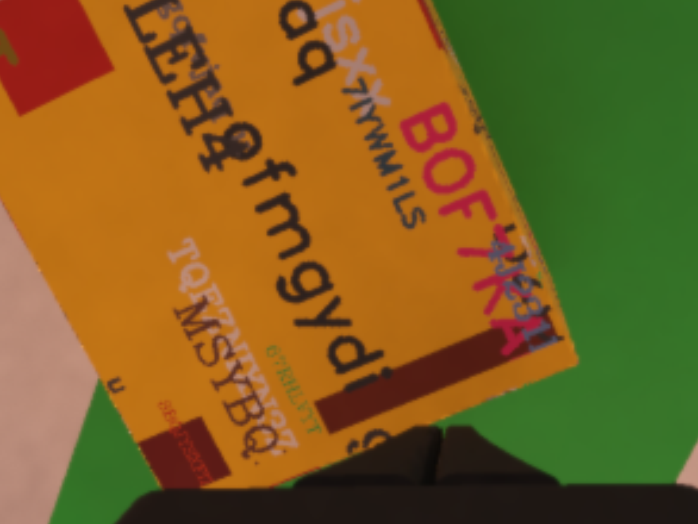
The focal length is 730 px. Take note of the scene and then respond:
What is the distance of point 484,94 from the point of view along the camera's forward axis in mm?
241

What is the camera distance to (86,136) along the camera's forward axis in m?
0.170

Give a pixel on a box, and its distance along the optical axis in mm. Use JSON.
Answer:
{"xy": [258, 177], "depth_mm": 164}

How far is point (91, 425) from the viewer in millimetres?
295

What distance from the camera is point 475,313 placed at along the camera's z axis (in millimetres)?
160

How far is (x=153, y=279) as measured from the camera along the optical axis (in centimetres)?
17.3

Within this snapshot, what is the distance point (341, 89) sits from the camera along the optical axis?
156 millimetres

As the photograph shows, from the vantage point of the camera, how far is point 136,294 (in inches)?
6.88
